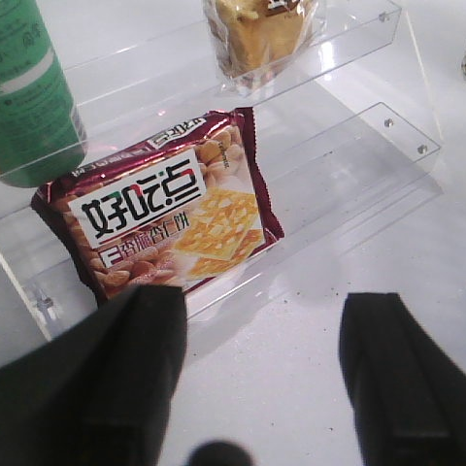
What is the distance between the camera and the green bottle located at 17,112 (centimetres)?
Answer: 26.4
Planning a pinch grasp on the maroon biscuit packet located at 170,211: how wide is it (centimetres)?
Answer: 13.7
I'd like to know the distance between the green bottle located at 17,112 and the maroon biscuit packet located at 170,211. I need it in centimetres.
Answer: 10.1
